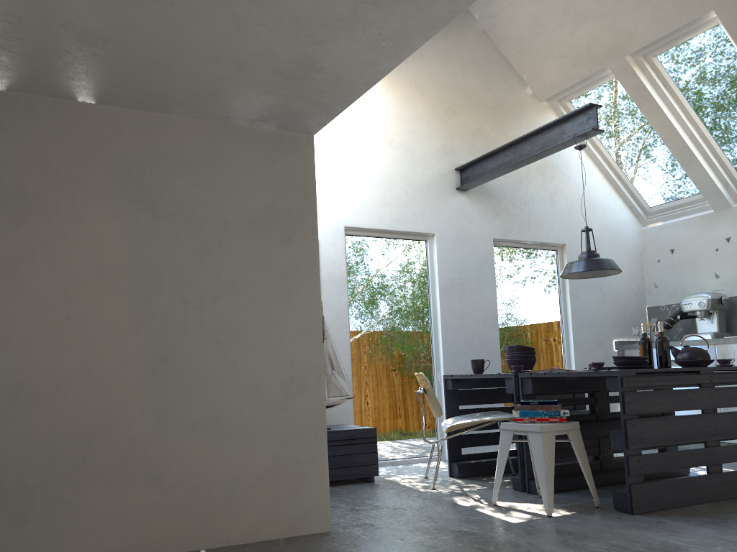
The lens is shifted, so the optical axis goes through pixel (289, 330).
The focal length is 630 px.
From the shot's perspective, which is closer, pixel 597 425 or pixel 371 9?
pixel 371 9

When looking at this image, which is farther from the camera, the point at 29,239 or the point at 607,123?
the point at 607,123

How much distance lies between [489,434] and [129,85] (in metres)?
3.76

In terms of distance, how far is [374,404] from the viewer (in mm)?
5631

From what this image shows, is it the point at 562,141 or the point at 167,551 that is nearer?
the point at 167,551

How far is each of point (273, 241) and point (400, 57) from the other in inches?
43.3

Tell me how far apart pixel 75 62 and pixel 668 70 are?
5.56 meters

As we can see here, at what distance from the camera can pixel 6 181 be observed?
279 cm

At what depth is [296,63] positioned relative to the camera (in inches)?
104

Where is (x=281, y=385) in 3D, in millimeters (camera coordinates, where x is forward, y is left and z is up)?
(3241, 53, -288)

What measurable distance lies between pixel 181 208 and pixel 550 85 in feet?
16.5

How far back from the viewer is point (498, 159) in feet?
18.6

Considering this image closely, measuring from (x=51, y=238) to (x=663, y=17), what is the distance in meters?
5.38

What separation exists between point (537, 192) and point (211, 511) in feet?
16.8

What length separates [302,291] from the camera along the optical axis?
3.34 m

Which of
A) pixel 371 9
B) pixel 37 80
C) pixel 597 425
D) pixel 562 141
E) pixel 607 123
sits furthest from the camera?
pixel 607 123

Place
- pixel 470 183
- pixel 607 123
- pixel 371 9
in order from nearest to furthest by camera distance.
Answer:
pixel 371 9, pixel 470 183, pixel 607 123

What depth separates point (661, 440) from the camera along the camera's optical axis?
3.58 meters

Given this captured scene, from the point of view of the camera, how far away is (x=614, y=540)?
9.70ft

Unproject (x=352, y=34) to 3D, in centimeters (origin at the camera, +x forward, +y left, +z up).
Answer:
(244, -25, 114)

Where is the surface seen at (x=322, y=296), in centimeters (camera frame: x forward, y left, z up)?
(541, -28, 29)

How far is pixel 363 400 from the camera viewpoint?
559cm

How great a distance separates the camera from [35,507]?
8.94 feet
